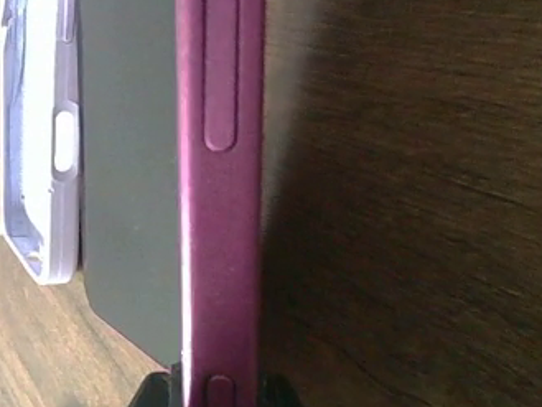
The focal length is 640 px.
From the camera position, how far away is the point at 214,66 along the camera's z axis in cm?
6.4

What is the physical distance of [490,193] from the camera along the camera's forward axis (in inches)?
3.56

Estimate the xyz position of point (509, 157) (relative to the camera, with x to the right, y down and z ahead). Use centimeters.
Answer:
(3.2, -0.6, 8.8)

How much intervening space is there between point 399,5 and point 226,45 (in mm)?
48

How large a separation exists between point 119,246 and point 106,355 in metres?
0.05

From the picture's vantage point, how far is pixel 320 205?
119 mm

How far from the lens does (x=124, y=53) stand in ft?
0.55

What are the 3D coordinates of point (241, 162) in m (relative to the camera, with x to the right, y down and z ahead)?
(-0.003, -0.004, 0.067)

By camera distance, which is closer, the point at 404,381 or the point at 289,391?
the point at 289,391

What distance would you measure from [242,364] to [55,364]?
0.21m

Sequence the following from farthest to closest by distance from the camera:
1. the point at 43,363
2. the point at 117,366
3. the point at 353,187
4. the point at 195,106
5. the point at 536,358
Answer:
the point at 43,363 → the point at 117,366 → the point at 353,187 → the point at 536,358 → the point at 195,106

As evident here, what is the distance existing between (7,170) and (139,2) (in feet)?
0.48

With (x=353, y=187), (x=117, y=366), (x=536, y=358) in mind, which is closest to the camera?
(x=536, y=358)

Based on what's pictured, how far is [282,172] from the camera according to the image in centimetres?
12.8

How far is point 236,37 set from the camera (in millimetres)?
63

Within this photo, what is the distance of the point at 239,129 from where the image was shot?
0.216 feet

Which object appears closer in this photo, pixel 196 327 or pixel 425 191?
pixel 196 327

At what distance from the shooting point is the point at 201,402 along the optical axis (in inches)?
2.98

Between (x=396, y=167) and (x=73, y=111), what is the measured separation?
0.444 ft

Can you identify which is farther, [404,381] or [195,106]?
[404,381]

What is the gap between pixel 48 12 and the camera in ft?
0.76

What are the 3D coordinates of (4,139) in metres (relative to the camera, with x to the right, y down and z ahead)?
(-0.114, -0.027, 0.266)

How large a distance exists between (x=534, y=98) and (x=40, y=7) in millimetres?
206
